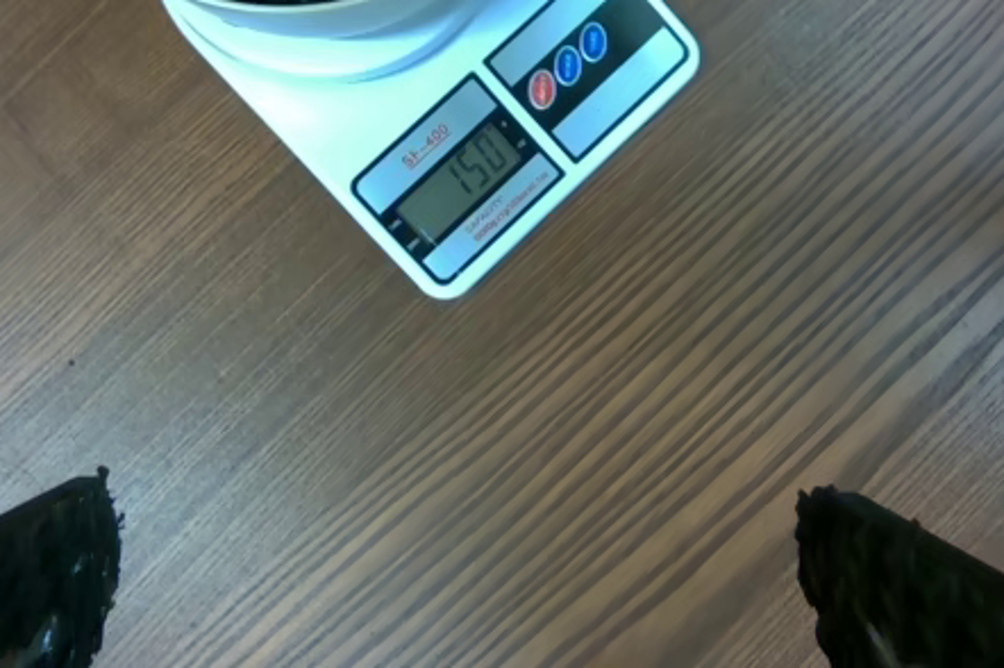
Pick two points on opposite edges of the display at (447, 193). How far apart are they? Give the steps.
Real span ≈ 5.1 cm
Edge pixels: (413, 226), (506, 139)
Apparent span = √((506 - 413)² + (226 - 139)²) = 127 px
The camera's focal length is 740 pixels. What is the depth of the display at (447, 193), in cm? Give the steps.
Distance from the camera = focal length × real span / apparent span = 740 × 5.1 / 127 = 29.7 cm
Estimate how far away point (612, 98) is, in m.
0.30
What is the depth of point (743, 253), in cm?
31.3
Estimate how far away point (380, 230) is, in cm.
29.1
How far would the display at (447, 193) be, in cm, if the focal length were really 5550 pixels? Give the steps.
Distance from the camera = focal length × real span / apparent span = 5550 × 5.1 / 127 = 222.9 cm
